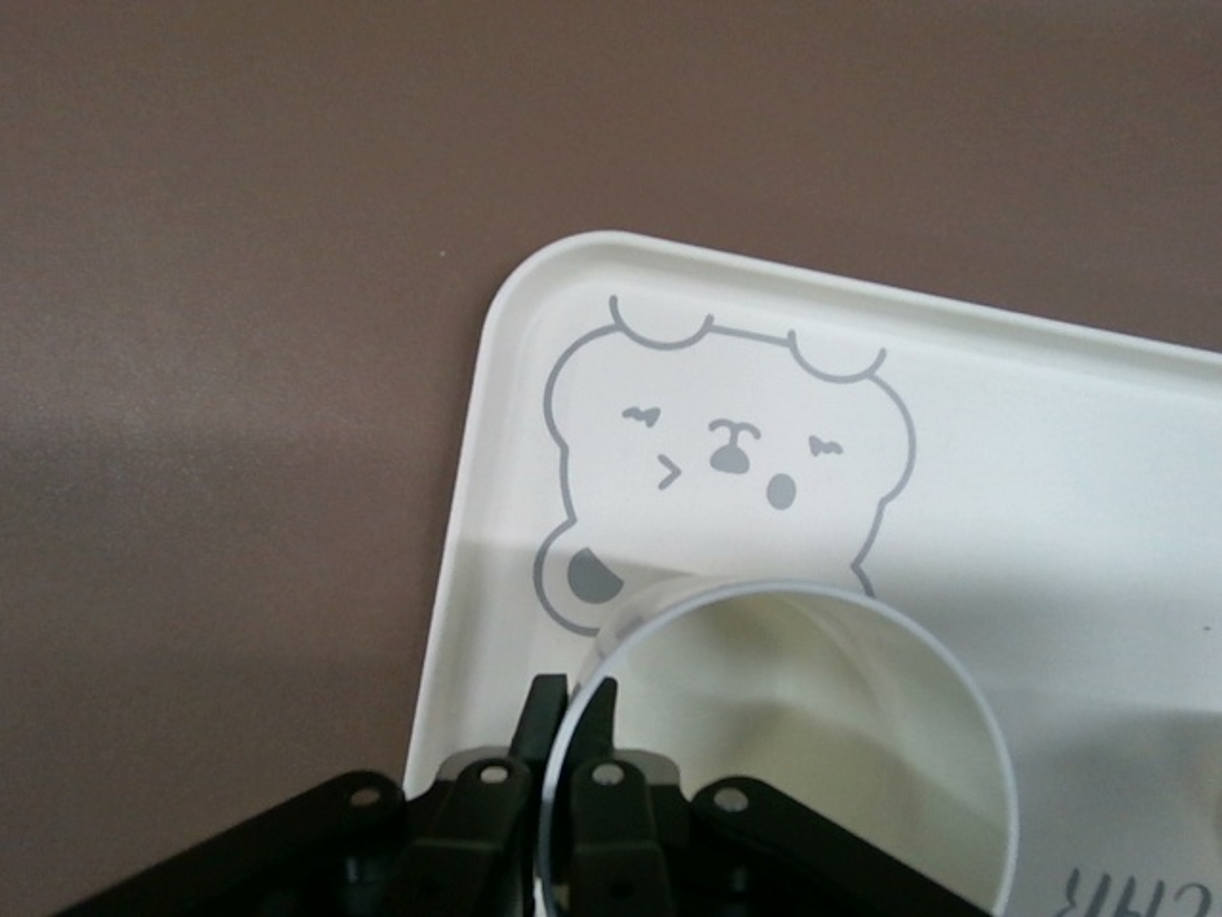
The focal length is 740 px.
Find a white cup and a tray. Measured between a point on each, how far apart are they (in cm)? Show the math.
White cup: pixel (799, 686), depth ≈ 19.8 cm
Tray: pixel (690, 409), depth ≈ 19.9 cm
Gap in the image plane ≈ 8.0 cm
Depth gap = 19.9 − 19.8 = 0.1 cm
Total distance = √(gap in the image plane² + depth gap²) = √(8.0² + 0.1²) = 8.0 cm
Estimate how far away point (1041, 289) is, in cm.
21.5
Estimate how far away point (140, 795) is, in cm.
18.4
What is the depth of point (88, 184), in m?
0.190
